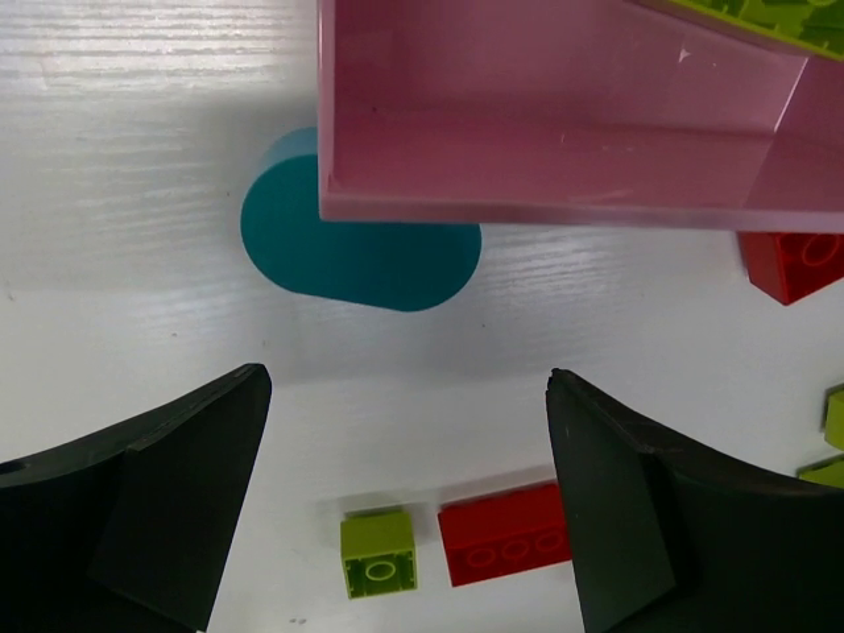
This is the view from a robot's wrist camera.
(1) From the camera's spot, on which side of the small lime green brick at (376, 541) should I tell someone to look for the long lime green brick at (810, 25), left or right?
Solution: right
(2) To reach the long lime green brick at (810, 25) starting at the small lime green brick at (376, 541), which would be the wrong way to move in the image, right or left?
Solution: left
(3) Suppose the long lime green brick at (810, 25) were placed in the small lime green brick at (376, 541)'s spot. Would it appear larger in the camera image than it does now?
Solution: no
